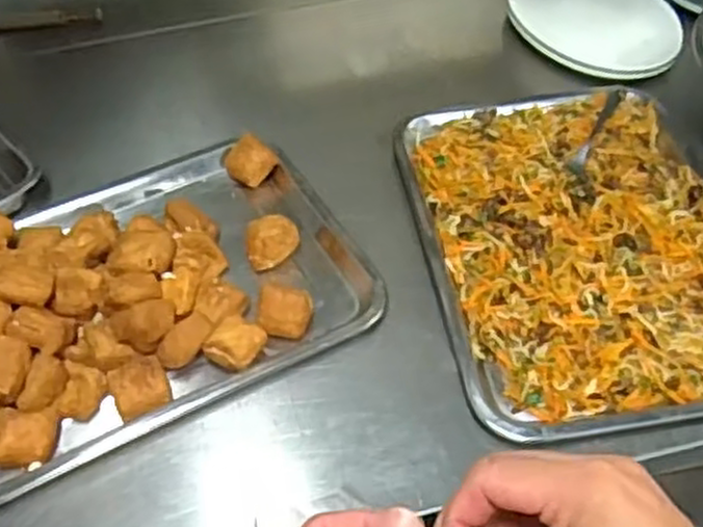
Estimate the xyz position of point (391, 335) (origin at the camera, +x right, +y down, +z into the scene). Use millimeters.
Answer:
(37, 67, 751)

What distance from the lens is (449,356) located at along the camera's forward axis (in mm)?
738

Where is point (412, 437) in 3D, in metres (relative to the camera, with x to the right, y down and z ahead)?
(0.051, 0.145, 0.675)

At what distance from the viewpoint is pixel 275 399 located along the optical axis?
710 millimetres

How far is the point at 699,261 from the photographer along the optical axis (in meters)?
0.774

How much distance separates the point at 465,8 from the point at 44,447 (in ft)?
2.646

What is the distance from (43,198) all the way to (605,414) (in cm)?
64.1

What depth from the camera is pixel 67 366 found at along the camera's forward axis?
2.341 ft

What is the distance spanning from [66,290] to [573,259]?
48.0cm

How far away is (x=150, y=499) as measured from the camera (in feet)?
2.154

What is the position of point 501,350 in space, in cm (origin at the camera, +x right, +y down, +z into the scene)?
(13.4, 7.8, 72.1)

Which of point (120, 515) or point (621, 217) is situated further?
point (621, 217)

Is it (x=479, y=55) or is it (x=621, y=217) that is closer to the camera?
(x=621, y=217)

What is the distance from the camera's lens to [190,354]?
2.323ft

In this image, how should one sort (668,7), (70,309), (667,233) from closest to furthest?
(70,309) < (667,233) < (668,7)

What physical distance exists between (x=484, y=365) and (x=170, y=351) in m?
0.280

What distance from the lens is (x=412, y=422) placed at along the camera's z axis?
0.685 m

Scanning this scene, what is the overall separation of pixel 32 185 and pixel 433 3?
1.972 feet

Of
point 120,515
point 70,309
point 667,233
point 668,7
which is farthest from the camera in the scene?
point 668,7

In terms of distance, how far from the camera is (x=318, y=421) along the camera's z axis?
69.6 cm

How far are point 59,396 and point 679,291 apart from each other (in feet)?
1.872

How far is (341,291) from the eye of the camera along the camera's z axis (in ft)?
2.566

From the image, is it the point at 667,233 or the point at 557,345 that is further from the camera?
the point at 667,233
